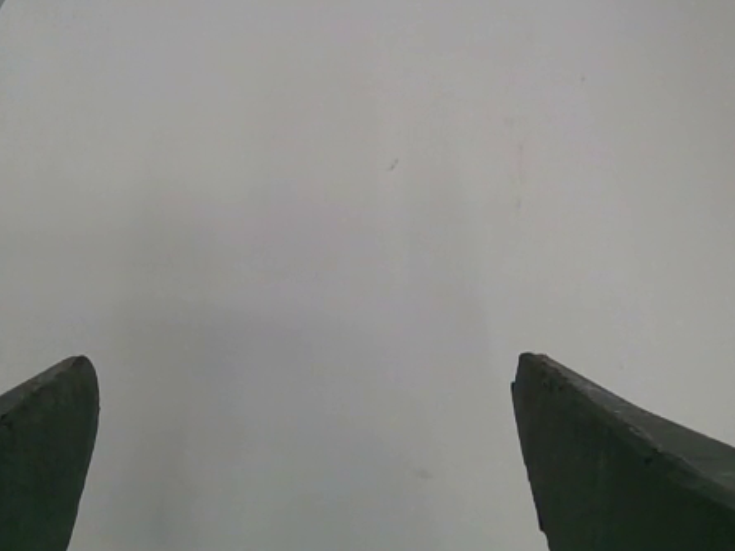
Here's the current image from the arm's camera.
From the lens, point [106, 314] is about 28.8 centimeters away.
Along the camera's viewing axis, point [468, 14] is 42.7 centimeters out.
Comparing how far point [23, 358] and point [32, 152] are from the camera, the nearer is point [23, 358].
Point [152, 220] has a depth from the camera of 32.0 centimeters.
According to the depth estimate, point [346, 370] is 27.6 centimeters from the camera.
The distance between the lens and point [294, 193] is 33.3 centimeters.
